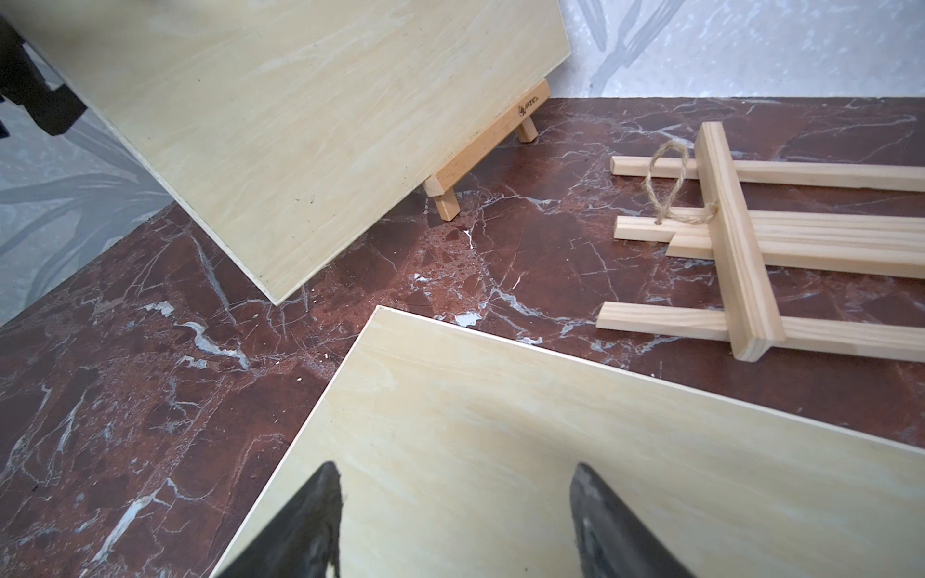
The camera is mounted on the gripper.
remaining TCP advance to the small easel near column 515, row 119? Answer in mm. The small easel near column 515, row 119 is 331 mm ahead.
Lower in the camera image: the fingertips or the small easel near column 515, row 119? In the camera image, the fingertips appear lower than the small easel near column 515, row 119.
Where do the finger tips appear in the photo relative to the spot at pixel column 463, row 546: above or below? In the photo, the finger tips are above the spot at pixel column 463, row 546.
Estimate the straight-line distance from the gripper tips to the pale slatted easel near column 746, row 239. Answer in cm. I'd put it at 23.5 cm.
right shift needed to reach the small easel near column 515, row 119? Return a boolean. true
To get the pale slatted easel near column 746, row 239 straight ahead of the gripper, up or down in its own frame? Shift up.
